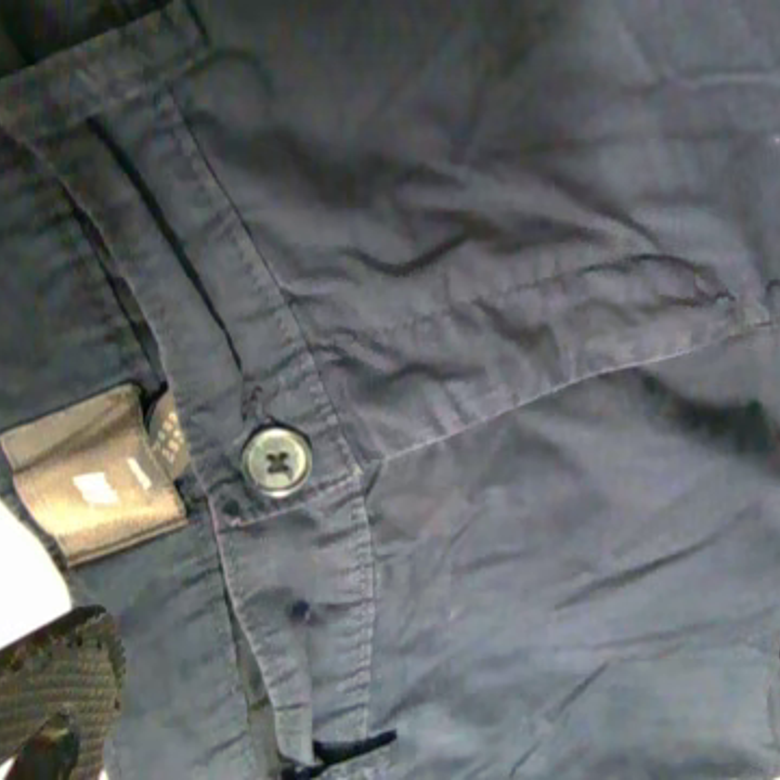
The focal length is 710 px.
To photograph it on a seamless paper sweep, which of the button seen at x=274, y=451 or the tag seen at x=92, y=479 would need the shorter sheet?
the button
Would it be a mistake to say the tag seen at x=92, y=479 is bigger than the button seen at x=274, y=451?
no
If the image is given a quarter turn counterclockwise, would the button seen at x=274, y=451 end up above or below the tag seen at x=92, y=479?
above
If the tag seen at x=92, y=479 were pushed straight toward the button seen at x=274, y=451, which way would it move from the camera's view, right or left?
right
